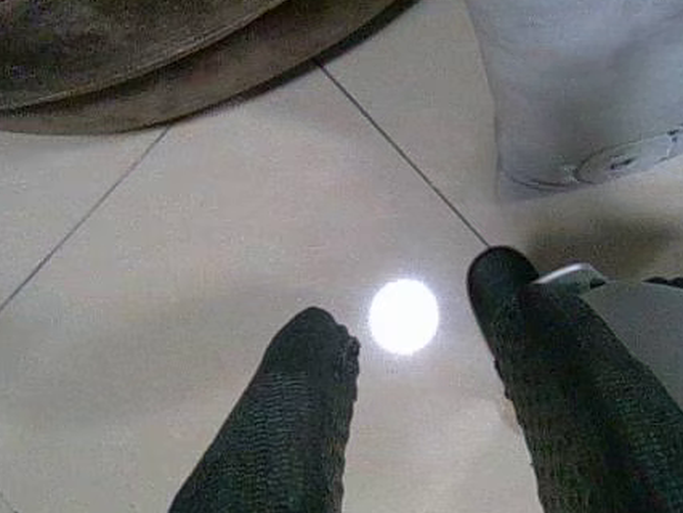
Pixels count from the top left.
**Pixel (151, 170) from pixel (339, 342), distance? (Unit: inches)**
23.9 inches

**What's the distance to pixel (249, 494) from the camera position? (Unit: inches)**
2.4 inches

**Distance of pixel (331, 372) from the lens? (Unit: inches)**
3.2 inches

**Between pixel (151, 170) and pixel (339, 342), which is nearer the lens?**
Pixel (339, 342)

